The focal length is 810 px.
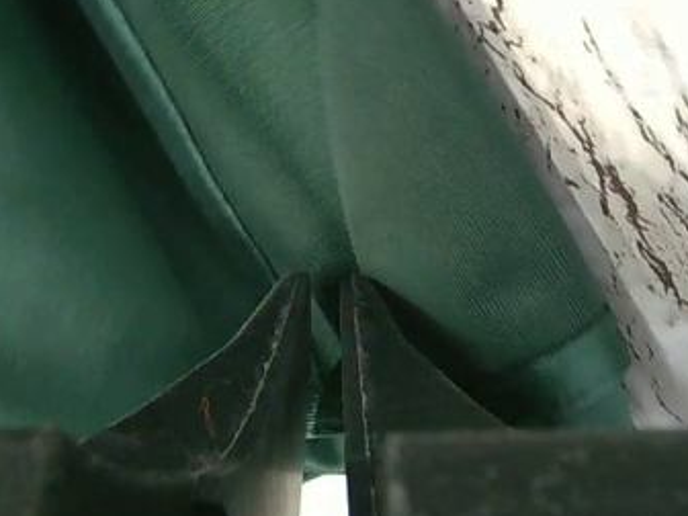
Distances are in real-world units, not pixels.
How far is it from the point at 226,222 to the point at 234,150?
1.8 cm

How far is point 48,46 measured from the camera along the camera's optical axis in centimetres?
16.0

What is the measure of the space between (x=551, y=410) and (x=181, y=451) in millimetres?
69

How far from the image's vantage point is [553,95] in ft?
0.35

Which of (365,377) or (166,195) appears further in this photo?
(166,195)

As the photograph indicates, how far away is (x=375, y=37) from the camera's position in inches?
4.52

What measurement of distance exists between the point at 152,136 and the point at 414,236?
2.74 inches

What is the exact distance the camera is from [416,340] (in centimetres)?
13.3

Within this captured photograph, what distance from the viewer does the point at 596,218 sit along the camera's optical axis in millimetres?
112

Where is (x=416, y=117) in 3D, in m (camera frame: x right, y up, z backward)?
(0.011, 0.021, -0.117)

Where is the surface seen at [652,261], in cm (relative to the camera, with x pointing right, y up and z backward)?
(4.2, 0.0, -11.0)

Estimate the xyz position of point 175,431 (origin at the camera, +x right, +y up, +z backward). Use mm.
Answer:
(-17, -17, -82)

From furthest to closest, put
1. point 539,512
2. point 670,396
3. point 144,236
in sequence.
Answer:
point 144,236, point 670,396, point 539,512

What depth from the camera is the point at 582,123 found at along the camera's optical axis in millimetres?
106

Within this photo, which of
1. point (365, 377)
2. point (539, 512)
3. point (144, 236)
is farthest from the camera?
point (144, 236)

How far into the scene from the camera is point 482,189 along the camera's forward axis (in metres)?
0.12

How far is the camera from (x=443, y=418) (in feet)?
0.28

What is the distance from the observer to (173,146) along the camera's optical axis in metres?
0.17

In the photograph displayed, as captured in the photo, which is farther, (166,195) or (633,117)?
(166,195)

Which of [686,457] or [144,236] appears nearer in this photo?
[686,457]

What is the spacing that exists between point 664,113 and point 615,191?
14 mm

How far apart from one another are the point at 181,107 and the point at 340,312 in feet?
0.17

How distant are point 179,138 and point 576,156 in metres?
0.09
